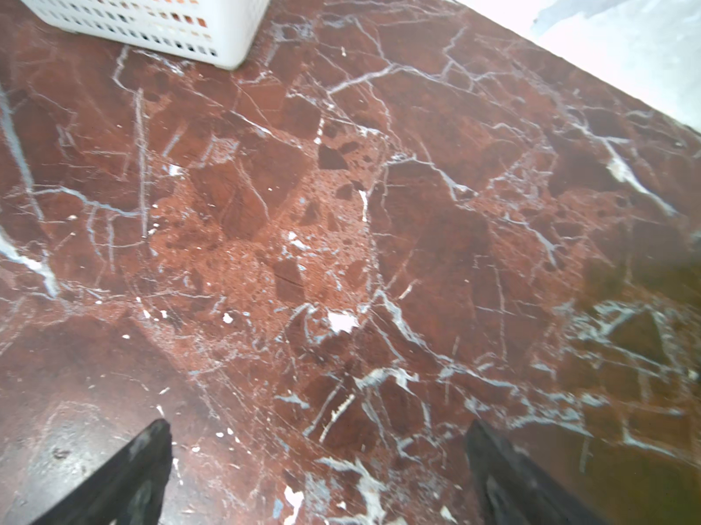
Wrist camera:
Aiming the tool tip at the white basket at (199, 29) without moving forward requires 9.4 cm to the left and 14.1 cm up.
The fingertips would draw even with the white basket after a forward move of 24.7 cm.
